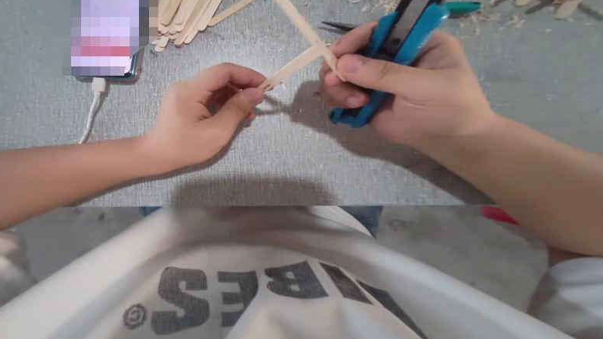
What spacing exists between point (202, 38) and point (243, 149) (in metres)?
0.170

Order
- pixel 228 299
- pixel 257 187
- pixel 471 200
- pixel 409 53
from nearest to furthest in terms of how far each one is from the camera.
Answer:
pixel 409 53 < pixel 228 299 < pixel 257 187 < pixel 471 200

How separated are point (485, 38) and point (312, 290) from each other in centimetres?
36.4

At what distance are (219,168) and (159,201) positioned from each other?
0.277 ft

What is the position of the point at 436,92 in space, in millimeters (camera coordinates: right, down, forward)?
(74, -61, 173)

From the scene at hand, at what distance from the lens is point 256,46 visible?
0.246 meters

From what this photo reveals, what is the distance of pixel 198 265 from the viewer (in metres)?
0.231

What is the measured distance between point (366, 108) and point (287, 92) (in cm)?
8.5

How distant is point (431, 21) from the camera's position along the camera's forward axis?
155 mm

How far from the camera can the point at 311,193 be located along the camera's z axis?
0.972 feet

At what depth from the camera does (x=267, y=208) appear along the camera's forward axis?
0.360m

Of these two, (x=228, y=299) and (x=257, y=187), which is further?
(x=257, y=187)

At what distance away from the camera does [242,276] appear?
24.1 centimetres

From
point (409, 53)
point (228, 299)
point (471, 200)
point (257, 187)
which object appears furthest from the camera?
point (471, 200)

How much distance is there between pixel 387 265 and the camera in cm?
27.7

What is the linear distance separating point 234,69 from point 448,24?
0.262 m

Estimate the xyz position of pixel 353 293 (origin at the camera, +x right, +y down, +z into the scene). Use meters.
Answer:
(0.029, 0.111, 0.221)

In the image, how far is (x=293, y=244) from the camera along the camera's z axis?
29.1cm

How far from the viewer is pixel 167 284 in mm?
201

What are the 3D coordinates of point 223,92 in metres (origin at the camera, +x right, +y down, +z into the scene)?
(-0.068, -0.093, 0.213)

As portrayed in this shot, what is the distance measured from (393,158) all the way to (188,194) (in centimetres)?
22.3

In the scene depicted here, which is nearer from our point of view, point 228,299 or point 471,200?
point 228,299
